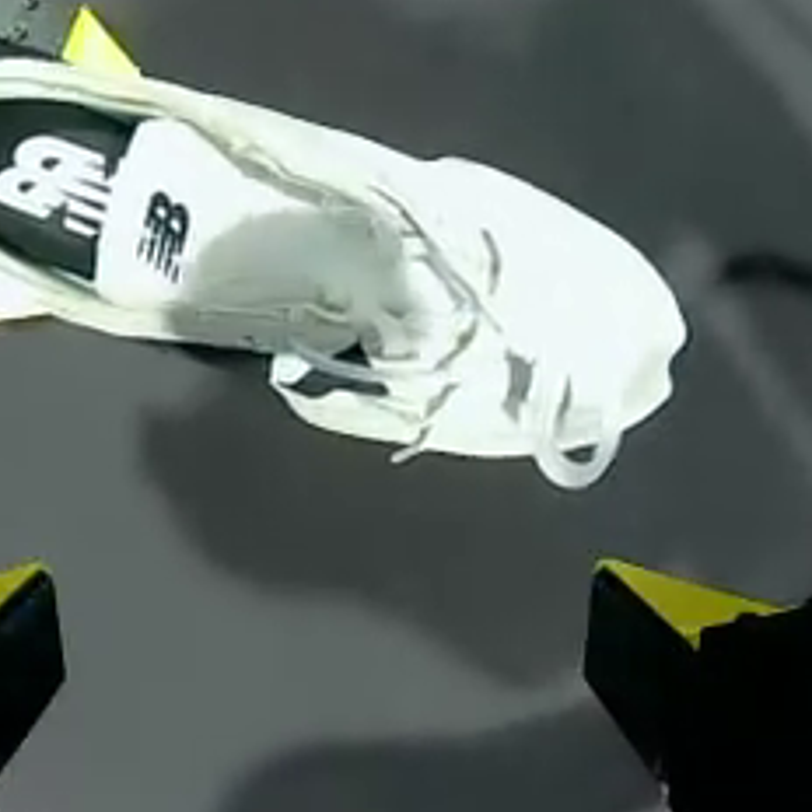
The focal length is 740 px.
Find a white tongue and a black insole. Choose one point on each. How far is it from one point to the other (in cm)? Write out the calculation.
White tongue: at (194, 225), depth ≈ 19.6 cm
Black insole: at (33, 162), depth ≈ 24.9 cm
Gap in the image plane ≈ 7.6 cm
Depth gap = 24.9 − 19.6 = 5.3 cm
Distance = √(gap in the image plane² + depth gap²) = √(7.6² + 5.3²) = 9.3 cm
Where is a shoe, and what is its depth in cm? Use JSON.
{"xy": [428, 302], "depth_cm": 21.7}
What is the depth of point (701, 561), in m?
0.312
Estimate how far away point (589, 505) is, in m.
0.308
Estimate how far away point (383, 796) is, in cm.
32.1
